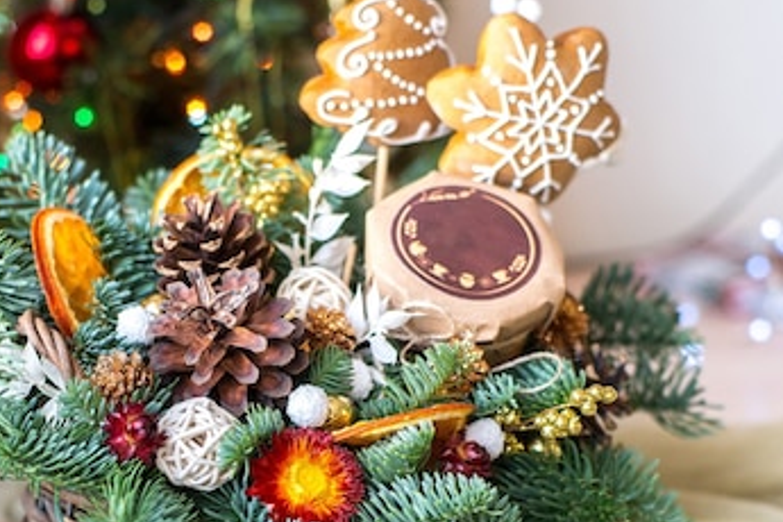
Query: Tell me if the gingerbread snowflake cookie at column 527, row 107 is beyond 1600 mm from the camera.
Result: no
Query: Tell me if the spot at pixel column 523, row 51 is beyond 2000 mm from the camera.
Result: no
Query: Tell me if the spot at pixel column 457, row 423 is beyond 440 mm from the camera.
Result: yes
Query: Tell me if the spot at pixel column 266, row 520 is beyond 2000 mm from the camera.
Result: no
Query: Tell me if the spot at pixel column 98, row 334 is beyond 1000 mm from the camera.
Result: no
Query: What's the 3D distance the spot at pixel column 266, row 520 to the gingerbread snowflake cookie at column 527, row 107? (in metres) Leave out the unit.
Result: 0.18
